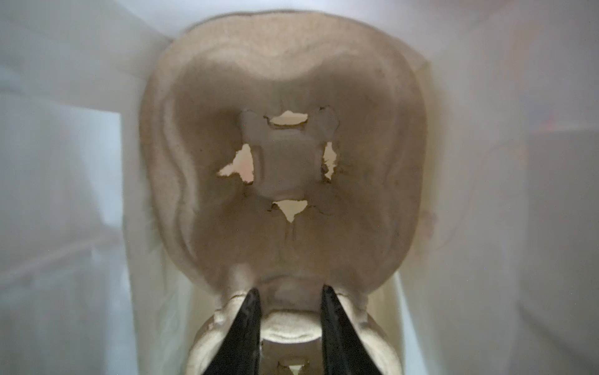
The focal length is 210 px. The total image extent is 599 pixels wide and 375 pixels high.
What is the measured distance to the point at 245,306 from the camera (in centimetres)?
8.0

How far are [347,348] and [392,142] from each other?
0.224ft

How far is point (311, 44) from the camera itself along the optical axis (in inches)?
2.93

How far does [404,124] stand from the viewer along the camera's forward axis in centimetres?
8.2

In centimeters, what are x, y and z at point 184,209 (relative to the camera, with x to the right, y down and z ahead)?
(-4.3, 1.2, 8.5)

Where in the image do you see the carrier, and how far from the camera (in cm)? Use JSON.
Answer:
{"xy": [285, 81], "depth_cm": 8.1}

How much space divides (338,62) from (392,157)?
4.0 cm

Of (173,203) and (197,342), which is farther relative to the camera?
(173,203)

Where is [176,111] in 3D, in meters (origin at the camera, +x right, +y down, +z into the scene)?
(-0.044, -0.024, 0.080)

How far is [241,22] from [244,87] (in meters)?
0.020

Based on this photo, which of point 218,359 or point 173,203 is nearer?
point 218,359

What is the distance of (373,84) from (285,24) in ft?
0.125

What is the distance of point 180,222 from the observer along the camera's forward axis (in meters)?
0.085

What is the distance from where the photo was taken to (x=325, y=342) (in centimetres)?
7.7

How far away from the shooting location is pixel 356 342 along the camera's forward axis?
0.063m

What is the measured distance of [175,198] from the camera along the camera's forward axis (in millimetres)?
84

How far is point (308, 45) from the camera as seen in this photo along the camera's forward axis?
0.075m
